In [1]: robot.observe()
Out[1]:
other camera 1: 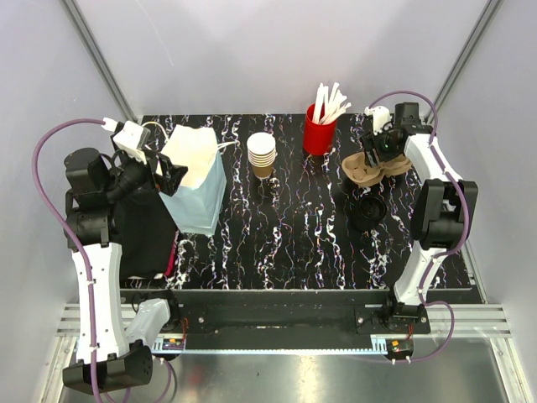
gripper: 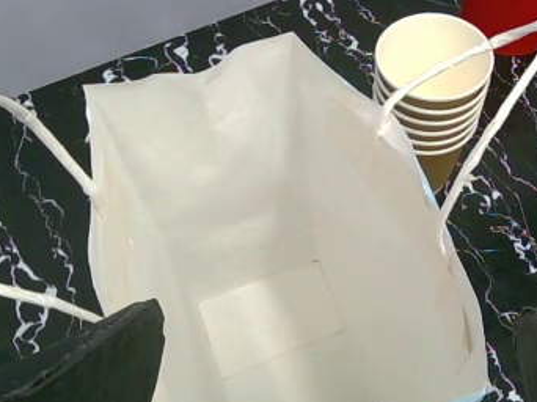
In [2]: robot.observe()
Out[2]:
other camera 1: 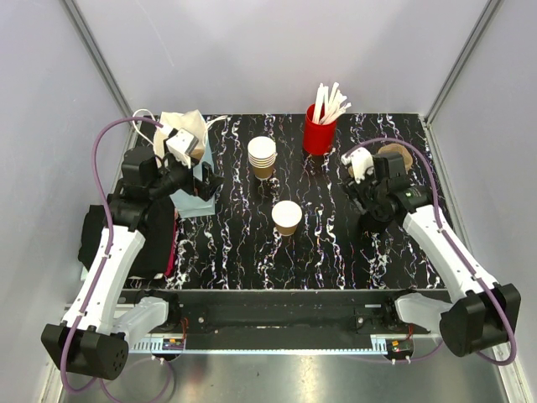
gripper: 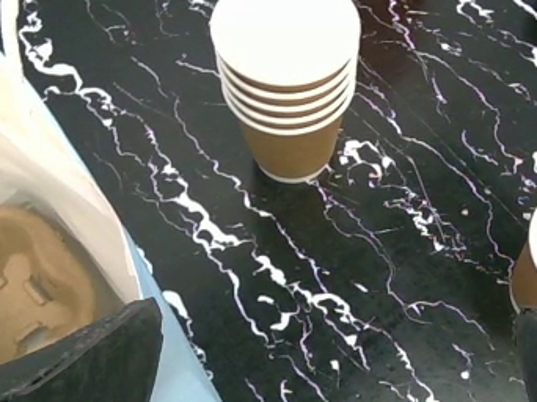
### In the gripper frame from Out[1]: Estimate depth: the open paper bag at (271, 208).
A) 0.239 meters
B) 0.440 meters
B) 0.440 meters

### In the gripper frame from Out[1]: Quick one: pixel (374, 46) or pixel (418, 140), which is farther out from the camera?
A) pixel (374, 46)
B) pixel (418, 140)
A) pixel (374, 46)

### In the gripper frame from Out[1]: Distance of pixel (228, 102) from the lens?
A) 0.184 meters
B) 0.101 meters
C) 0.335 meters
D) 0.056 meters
C) 0.335 meters

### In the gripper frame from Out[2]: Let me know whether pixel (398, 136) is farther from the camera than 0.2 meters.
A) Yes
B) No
A) Yes

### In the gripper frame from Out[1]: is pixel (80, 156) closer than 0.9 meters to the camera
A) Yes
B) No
A) Yes

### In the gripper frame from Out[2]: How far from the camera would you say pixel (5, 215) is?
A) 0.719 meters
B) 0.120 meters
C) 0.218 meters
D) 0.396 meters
D) 0.396 meters

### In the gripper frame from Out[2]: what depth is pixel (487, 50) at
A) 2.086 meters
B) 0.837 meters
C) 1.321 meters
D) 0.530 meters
D) 0.530 meters

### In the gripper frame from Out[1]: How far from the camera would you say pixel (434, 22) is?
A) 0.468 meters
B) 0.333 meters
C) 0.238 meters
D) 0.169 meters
A) 0.468 meters

